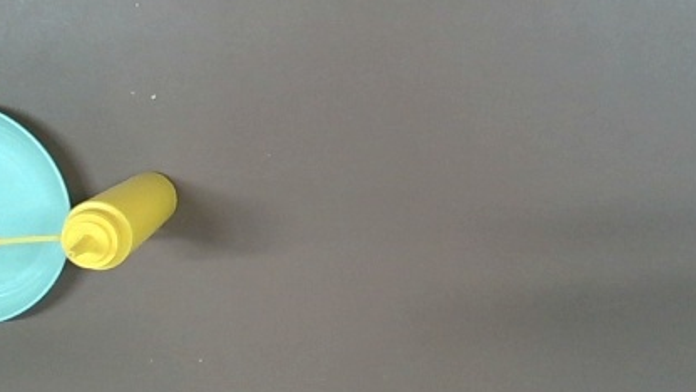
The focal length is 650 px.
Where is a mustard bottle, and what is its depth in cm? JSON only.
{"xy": [120, 220], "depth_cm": 43.4}
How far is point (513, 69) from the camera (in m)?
0.547
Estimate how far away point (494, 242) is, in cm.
57.2
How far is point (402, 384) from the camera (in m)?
0.597
